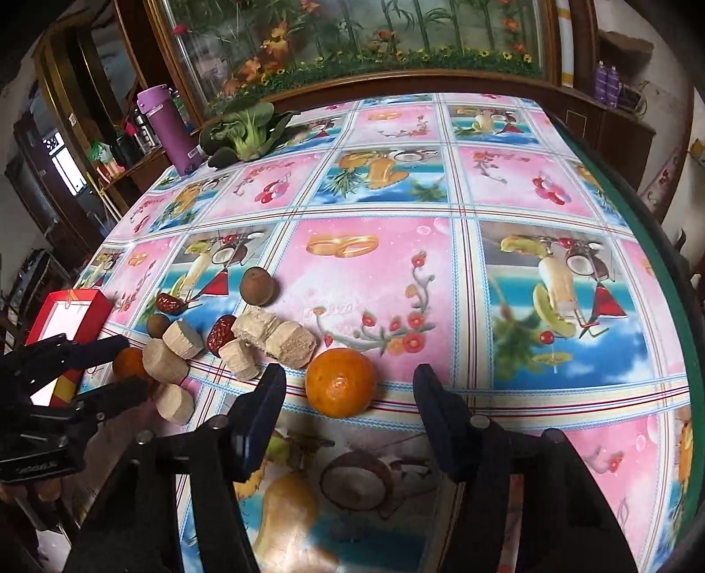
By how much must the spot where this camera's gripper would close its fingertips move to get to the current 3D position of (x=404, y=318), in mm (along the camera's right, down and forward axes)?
(29, -25, 16)

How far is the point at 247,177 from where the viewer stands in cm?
31.4

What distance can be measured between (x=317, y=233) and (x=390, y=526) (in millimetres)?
192

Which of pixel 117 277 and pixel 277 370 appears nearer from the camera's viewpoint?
pixel 277 370

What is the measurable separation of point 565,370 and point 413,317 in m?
0.09

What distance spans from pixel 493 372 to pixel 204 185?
42.7 centimetres

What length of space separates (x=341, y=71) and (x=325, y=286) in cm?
119.7

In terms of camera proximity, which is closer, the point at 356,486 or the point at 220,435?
the point at 220,435

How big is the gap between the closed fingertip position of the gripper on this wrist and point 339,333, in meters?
0.03

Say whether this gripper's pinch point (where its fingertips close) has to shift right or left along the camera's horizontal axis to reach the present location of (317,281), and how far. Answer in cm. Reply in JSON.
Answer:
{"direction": "left", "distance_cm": 2.2}

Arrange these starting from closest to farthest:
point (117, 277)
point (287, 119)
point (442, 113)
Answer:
point (117, 277) → point (442, 113) → point (287, 119)

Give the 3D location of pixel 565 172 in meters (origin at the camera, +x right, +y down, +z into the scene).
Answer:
(0.233, -0.136, 0.200)

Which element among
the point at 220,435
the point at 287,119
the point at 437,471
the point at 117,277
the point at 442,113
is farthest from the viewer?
the point at 287,119

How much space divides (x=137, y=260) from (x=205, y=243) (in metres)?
0.13

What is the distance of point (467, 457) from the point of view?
62mm

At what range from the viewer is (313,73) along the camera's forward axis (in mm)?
889

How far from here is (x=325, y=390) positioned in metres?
0.11

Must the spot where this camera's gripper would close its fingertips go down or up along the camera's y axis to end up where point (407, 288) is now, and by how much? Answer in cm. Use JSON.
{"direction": "up", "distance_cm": 4.2}

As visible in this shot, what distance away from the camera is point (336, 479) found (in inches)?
4.00

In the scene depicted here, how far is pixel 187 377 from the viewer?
0.491ft

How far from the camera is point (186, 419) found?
0.13m

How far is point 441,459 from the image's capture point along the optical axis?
0.07 meters

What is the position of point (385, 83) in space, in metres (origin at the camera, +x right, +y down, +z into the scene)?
(0.143, -0.858, 0.826)

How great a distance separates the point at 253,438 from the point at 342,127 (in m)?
0.41

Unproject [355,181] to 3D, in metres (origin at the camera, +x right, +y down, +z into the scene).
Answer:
(0.006, -0.110, 0.241)

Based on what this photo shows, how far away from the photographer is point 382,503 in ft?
0.30

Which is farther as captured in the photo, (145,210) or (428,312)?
(145,210)
